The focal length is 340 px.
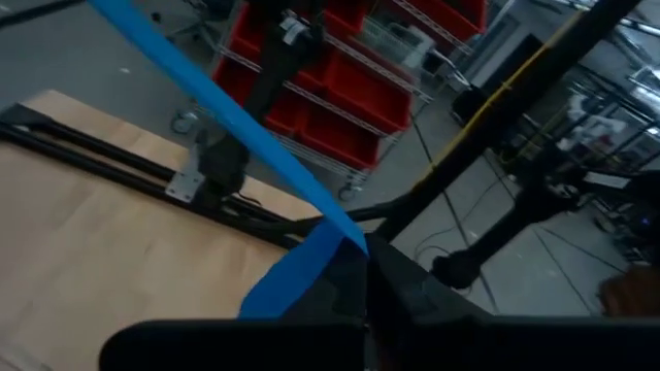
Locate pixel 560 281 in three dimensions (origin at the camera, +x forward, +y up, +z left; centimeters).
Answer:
(349.5, -99.1, -241.7)

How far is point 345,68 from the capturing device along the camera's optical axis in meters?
2.070

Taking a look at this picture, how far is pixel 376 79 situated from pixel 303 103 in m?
0.518

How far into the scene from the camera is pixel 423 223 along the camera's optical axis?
2888 mm

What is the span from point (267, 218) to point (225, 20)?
2671 mm

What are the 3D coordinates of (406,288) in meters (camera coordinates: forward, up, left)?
(0.067, -0.020, -0.015)

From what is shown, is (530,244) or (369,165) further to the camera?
(530,244)

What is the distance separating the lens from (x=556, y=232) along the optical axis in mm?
4230

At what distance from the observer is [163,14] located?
2.860 metres

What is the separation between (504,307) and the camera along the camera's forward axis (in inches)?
102.75

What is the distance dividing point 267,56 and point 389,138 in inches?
70.92

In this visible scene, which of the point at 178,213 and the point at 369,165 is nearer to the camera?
the point at 178,213

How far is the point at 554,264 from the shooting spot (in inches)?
146.62

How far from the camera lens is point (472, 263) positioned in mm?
822

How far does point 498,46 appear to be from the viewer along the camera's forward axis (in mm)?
4821

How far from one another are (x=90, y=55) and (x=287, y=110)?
1259 mm
